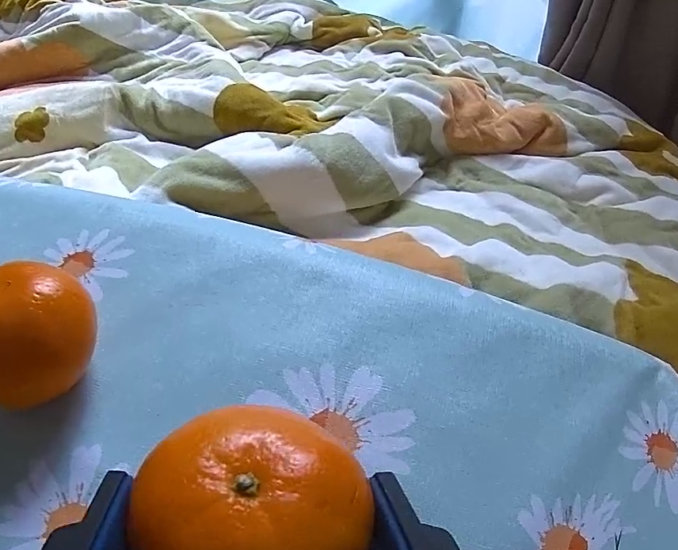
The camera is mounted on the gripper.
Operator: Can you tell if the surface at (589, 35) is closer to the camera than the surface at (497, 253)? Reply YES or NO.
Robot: NO.
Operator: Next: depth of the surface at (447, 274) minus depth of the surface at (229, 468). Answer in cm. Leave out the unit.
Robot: 34.6
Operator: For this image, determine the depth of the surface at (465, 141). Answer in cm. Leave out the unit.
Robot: 66.2
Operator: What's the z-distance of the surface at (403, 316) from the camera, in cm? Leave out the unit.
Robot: 20.9
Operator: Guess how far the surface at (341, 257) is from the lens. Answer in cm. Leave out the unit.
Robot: 23.2
